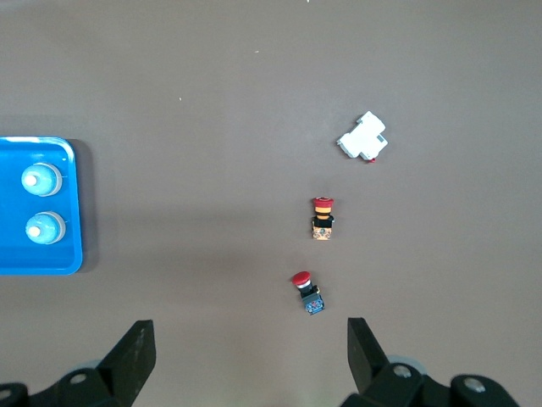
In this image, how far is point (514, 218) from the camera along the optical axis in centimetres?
62.7

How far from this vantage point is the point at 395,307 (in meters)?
0.654

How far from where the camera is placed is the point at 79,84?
0.613 meters

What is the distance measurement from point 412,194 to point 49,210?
708 mm

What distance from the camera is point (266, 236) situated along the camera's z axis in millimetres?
642

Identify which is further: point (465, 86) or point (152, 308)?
point (152, 308)

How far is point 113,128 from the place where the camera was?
622 mm

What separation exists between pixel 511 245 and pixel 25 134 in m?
0.968

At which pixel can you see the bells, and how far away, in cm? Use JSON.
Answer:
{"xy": [41, 181], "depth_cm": 59.4}

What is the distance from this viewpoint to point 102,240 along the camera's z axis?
0.649m

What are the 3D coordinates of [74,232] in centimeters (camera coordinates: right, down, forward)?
(-37.7, 5.3, 61.6)

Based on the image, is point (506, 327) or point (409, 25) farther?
point (506, 327)

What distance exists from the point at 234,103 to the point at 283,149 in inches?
4.93

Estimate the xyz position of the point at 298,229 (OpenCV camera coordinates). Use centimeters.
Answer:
(4.9, 4.8, 63.9)

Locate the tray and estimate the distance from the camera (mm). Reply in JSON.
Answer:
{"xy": [74, 211], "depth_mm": 611}

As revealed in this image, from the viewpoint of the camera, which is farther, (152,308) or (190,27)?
(152,308)

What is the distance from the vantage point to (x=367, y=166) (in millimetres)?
621

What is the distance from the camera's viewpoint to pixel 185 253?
64.9cm

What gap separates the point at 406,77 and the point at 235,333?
597 mm
